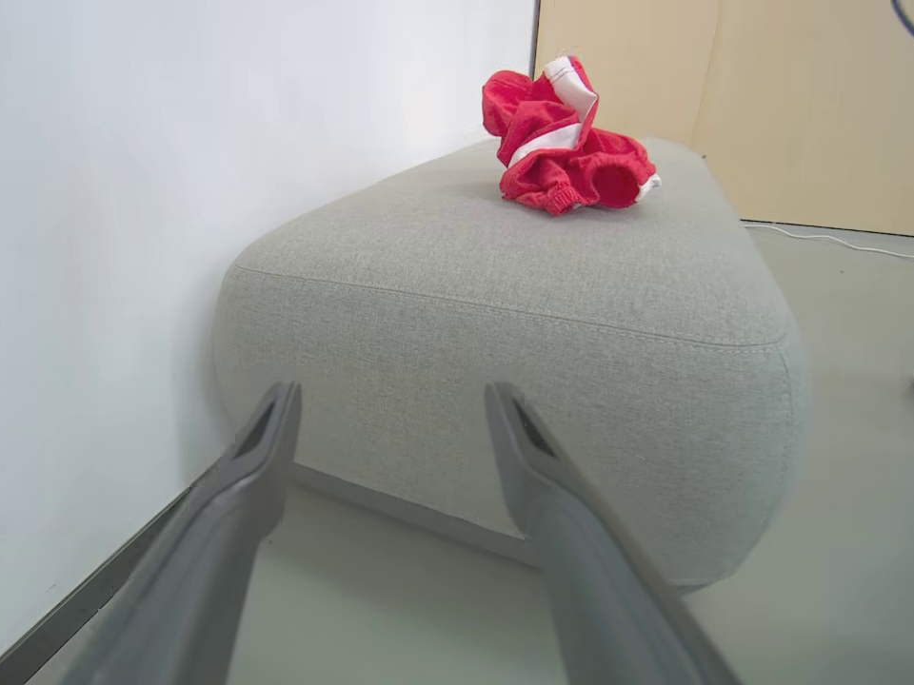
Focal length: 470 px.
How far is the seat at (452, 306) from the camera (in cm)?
40.2
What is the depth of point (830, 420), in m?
0.727
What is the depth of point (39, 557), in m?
0.431
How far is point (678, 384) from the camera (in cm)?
31.7
